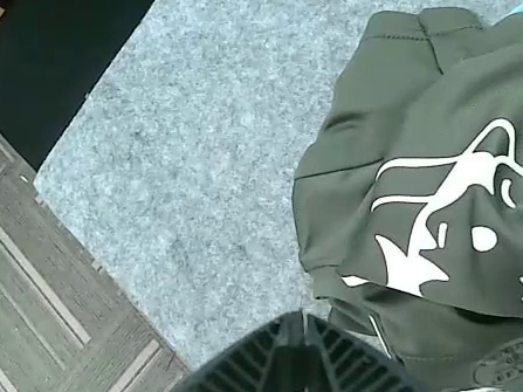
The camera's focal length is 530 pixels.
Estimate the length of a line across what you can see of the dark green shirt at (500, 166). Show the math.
Physical size ≈ 16.4 cm
Endpoints: (500, 22), (500, 389)
Size in pixels = 389 - 22 = 367 px
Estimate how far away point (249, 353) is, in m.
0.114
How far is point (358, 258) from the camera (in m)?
0.226
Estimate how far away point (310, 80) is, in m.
0.315
